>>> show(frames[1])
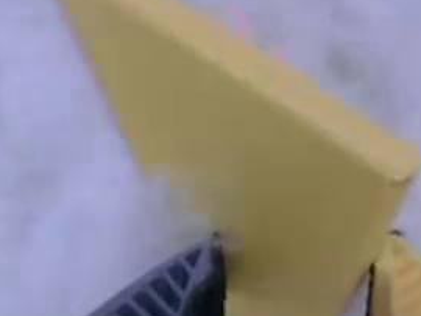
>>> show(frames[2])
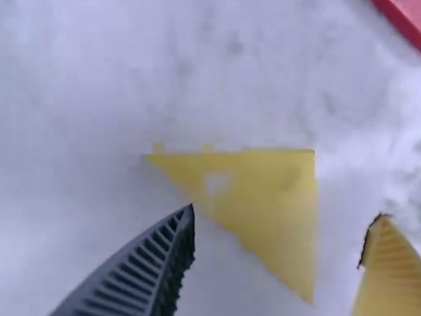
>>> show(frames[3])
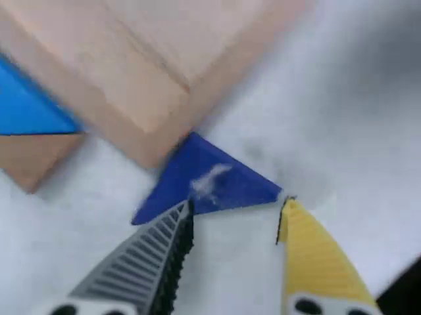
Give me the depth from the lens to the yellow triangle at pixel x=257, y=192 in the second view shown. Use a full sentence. Along the camera's viewing axis, the yellow triangle at pixel x=257, y=192 in the second view shown is 5.7 inches out.
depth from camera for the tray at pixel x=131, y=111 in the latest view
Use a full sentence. Relative to the camera, the tray at pixel x=131, y=111 in the latest view sits at a depth of 4.8 inches.
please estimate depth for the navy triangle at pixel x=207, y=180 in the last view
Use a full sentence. The navy triangle at pixel x=207, y=180 in the last view appears at a camera distance of 4.9 inches.
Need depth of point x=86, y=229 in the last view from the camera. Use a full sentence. Point x=86, y=229 in the last view has a depth from the camera of 5.6 inches.
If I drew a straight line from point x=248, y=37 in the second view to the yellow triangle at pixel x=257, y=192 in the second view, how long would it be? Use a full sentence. The actual distance between point x=248, y=37 in the second view and the yellow triangle at pixel x=257, y=192 in the second view is close to 2.4 inches.
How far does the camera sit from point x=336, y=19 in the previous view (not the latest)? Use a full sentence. Point x=336, y=19 in the previous view (not the latest) has a depth from the camera of 5.2 inches.
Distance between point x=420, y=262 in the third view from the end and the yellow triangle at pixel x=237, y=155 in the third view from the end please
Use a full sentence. From point x=420, y=262 in the third view from the end to the yellow triangle at pixel x=237, y=155 in the third view from the end it is 1.4 inches.
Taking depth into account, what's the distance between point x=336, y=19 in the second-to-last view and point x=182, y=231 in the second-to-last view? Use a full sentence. As the crow flies, point x=336, y=19 in the second-to-last view to point x=182, y=231 in the second-to-last view is 3.8 inches.
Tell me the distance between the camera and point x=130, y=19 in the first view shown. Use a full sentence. Point x=130, y=19 in the first view shown lies at roughly 4.3 inches from the camera.
